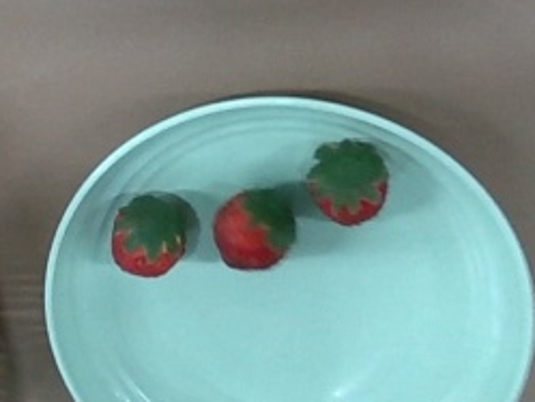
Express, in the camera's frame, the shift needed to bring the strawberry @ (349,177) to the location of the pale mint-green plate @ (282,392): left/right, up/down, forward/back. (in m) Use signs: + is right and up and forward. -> [-0.022, -0.102, 0.063]
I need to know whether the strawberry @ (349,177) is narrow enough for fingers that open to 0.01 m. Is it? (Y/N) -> N
